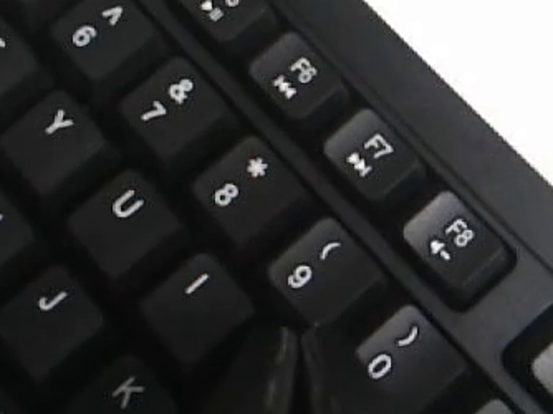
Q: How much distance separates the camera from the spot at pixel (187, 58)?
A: approximately 145 mm
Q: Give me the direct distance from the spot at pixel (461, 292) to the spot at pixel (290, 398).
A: approximately 49 mm
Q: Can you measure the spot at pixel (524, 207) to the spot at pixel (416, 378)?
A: approximately 34 mm
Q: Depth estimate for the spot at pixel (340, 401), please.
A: approximately 91 mm
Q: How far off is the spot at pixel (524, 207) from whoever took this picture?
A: approximately 138 mm
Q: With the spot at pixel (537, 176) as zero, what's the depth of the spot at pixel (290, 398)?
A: approximately -45 mm
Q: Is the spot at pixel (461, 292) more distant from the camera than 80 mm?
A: yep
